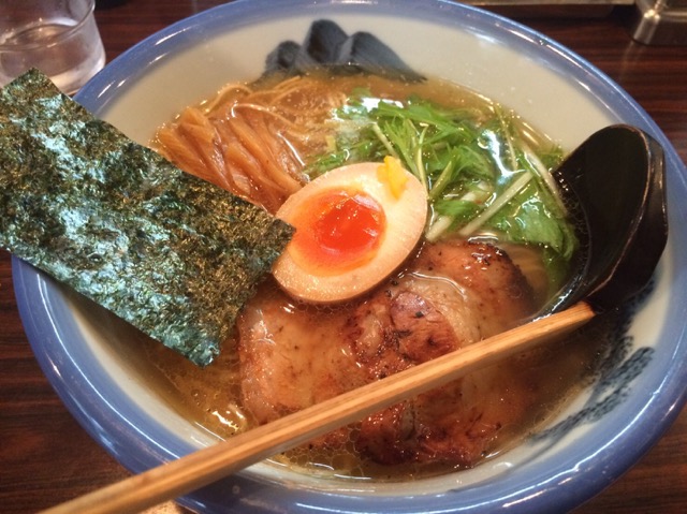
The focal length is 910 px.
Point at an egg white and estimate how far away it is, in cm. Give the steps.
Location: (388, 250)
Opposite edges: (289, 293), (419, 180)
Span in the image = √((419 - 289)² + (293 - 180)²) = 172 px
Actual span ≈ 5.4 cm
Distance = focal length × actual span / span in the image = 910 × 5.4 / 172 = 28.6 cm
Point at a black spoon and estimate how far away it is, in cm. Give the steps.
Location: (615, 215)
Opposite edges: (604, 309), (624, 125)
Span in the image = √((624 - 604)² + (309 - 125)²) = 185 px
Actual span ≈ 5.5 cm
Distance = focal length × actual span / span in the image = 910 × 5.5 / 185 = 27.1 cm
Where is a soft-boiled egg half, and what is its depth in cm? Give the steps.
Location: (350, 230)
Opposite edges: (283, 288), (413, 175)
Span in the image = √((413 - 283)² + (288 - 175)²) = 172 px
Actual span ≈ 5.4 cm
Distance = focal length × actual span / span in the image = 910 × 5.4 / 172 = 28.6 cm
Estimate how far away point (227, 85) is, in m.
0.334
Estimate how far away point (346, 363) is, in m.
0.259
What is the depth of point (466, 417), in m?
0.254
